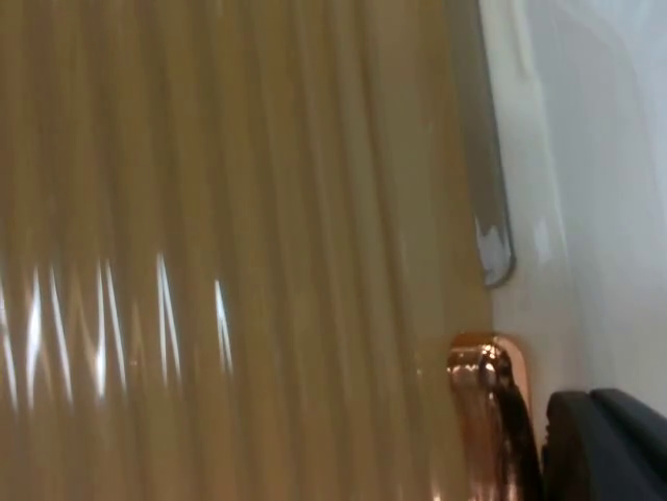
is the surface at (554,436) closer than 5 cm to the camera No
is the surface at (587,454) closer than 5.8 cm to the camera No
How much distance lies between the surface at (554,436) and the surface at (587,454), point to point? 2.2 cm
